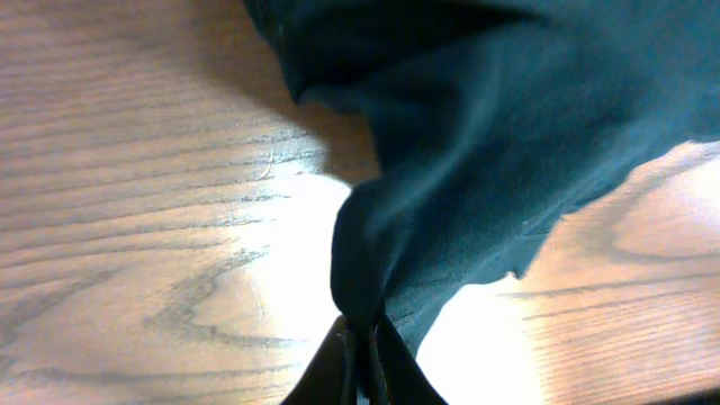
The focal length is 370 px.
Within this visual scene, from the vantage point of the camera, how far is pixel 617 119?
14.6 cm

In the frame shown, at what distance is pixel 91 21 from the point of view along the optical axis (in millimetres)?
115

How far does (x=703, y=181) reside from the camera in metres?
0.177

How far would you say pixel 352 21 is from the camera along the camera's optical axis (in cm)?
12.4

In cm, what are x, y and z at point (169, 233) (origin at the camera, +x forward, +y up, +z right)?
(15.0, -1.2, -8.0)

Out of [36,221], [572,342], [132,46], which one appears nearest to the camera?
[132,46]

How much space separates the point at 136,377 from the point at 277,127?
5.87 inches

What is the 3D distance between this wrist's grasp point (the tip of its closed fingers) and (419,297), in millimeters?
73

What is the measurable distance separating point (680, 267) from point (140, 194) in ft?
0.891

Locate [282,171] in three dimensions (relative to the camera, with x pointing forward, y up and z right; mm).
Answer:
(145, 13, -32)

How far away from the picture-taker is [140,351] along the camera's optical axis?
0.574ft

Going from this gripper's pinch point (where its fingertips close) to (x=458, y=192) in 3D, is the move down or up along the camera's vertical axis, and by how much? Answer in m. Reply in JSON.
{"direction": "up", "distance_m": 0.038}

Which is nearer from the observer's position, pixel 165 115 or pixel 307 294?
pixel 165 115

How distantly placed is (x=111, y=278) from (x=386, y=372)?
0.475 ft

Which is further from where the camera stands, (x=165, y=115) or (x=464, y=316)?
(x=464, y=316)

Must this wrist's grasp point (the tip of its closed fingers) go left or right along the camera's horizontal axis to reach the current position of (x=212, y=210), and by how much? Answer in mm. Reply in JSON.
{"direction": "left", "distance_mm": 61}

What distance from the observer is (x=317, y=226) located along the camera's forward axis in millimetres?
158

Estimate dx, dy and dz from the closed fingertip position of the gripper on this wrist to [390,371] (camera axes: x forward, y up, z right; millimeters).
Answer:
(-31, 4, 6)

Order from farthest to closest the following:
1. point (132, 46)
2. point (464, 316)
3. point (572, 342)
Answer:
point (572, 342), point (464, 316), point (132, 46)

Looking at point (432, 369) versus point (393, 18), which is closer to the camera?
point (393, 18)

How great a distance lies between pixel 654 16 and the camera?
135 millimetres

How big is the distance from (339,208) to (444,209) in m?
0.044

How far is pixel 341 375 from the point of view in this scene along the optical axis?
6.3 centimetres

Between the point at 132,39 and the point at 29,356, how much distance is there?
0.155m

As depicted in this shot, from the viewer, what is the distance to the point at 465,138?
142 millimetres

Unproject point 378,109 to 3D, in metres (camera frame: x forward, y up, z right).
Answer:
(0.135, 0.035, 0.006)

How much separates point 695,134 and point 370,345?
17.8 cm
